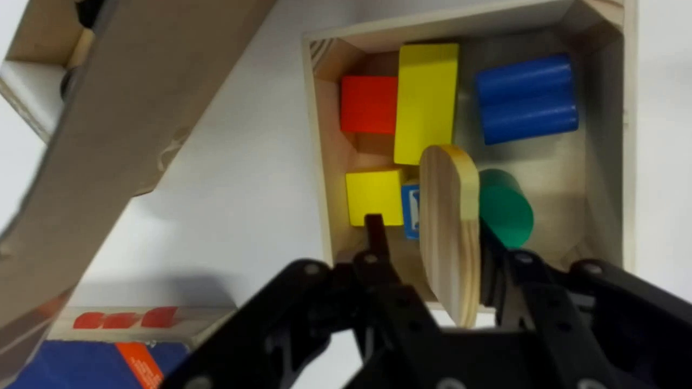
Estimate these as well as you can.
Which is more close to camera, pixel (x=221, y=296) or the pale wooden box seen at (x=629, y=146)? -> the pale wooden box seen at (x=629, y=146)
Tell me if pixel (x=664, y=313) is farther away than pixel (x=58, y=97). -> nope
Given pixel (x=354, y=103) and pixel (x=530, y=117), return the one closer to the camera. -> pixel (x=530, y=117)
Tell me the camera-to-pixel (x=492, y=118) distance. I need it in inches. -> 7.0 inches
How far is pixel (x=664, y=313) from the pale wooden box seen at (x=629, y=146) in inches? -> 2.9 inches
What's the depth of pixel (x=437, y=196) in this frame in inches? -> 6.4 inches
